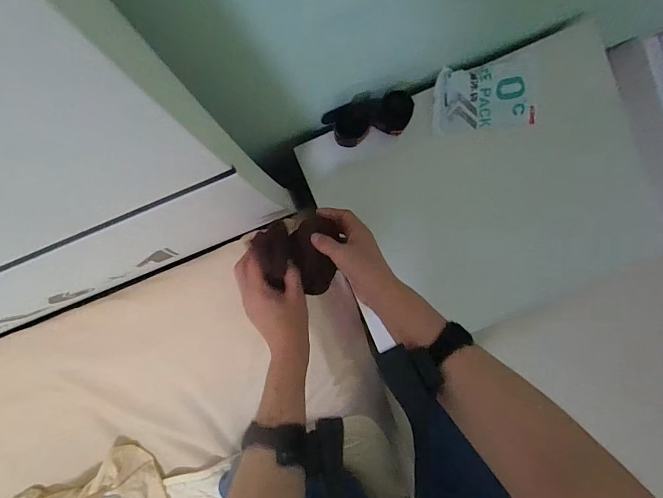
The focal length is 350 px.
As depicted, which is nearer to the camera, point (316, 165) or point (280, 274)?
point (280, 274)

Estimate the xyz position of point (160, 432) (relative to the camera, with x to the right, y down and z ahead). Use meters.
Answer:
(-0.300, 0.322, 0.612)

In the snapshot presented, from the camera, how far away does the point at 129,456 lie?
0.58 metres

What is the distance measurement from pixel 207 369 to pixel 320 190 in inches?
14.75

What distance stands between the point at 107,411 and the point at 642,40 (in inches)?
63.06

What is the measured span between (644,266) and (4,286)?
73.25 inches

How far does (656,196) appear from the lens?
3.447 feet

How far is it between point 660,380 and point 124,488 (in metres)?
1.32

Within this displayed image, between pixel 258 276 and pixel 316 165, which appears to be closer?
pixel 258 276

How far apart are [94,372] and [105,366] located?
0.063ft

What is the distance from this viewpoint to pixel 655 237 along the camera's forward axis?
1.11 m

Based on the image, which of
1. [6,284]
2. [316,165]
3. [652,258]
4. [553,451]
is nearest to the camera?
[553,451]

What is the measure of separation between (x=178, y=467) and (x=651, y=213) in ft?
4.76

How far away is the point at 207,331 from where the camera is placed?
621 mm

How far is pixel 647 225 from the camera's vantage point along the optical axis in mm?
1117

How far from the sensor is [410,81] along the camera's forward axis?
1.699 feet

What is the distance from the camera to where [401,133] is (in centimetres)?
55.0

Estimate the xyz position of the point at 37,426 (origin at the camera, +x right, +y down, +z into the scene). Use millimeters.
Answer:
(-584, 351, 690)

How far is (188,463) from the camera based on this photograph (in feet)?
2.01

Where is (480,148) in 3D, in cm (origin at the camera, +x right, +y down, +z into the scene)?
(24.2, -16.4, 56.3)

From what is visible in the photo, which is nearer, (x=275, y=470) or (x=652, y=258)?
(x=275, y=470)

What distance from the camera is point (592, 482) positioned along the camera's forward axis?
0.25 m

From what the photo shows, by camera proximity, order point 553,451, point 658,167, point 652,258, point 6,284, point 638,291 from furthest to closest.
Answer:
point 638,291 → point 652,258 → point 658,167 → point 6,284 → point 553,451
